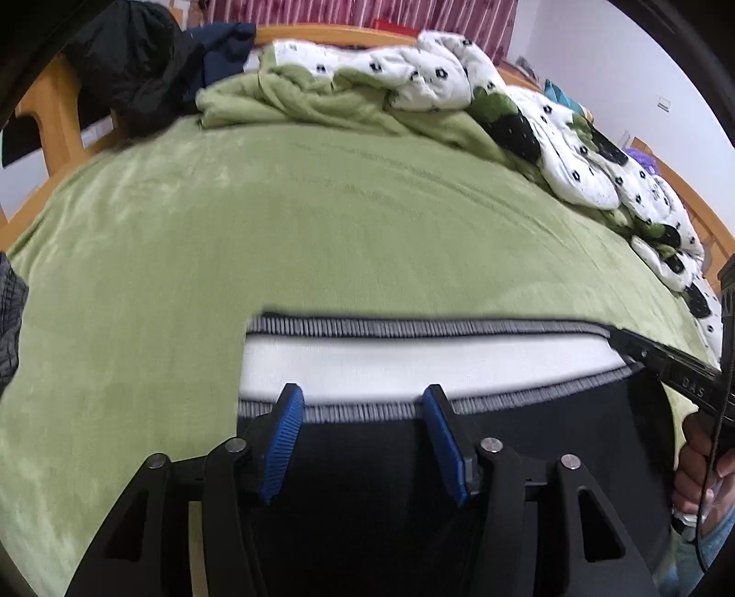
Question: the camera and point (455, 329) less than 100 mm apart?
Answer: No

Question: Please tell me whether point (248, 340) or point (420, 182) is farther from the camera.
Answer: Point (420, 182)

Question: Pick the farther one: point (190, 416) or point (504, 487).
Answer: Point (190, 416)

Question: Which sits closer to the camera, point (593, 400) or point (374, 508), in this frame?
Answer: Point (374, 508)

